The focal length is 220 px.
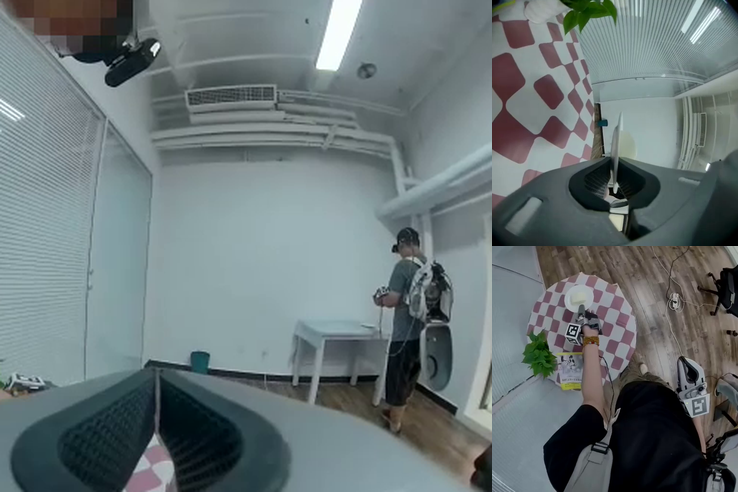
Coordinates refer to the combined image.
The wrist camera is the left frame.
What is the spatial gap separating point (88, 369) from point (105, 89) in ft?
6.793

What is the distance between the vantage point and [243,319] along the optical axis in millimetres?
2485

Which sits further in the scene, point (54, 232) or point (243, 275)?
point (243, 275)

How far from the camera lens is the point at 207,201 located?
103.66 inches

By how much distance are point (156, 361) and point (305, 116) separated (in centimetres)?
324.6

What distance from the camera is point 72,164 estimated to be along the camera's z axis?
3.304 ft

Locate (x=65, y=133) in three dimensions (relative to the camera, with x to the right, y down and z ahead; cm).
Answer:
(-96.1, -68.7, 92.1)

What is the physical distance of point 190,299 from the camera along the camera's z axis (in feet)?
8.010

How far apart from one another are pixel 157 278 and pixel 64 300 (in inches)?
58.97

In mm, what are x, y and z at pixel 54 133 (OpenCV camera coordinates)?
(-957, -647, 826)

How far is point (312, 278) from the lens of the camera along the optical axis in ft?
8.618

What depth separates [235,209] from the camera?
8.717ft

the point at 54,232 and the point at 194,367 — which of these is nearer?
the point at 54,232

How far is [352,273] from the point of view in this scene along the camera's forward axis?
268.5cm

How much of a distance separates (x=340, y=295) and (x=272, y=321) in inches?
33.06

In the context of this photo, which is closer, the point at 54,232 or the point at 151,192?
the point at 54,232

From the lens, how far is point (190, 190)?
8.638 feet
